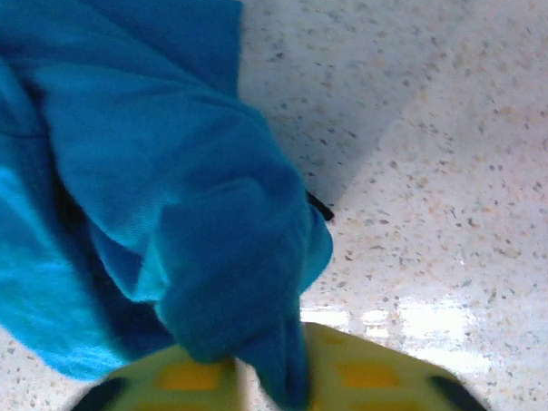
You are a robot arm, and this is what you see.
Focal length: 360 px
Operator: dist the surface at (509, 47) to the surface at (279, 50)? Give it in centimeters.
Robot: About 8.7 centimetres.
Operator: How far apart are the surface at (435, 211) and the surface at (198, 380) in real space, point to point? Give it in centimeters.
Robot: Close to 12.1 centimetres.
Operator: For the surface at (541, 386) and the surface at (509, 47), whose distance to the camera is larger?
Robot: The surface at (541, 386) is further.
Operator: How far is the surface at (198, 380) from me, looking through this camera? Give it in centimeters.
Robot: I'd estimate 6.3 centimetres.
